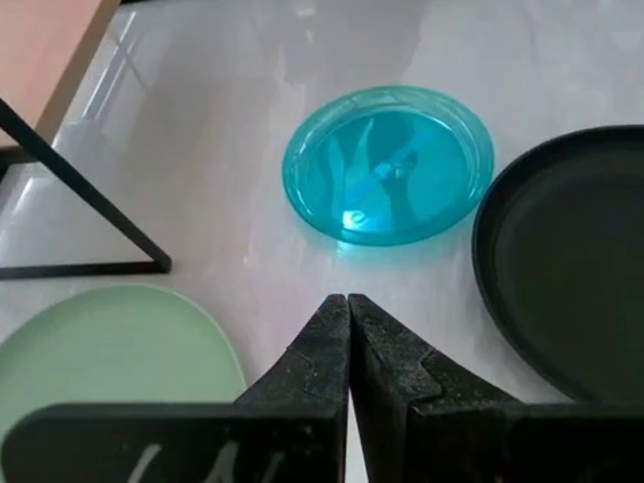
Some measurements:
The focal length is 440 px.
(1) In standard image coordinates, is the x value of the black plate near (604, 226) less than half the image width?
Solution: no
(2) Would the centre of the photo get closer to the black plate near (604, 226) if the black plate near (604, 226) were nudged slightly leftward?
Solution: yes
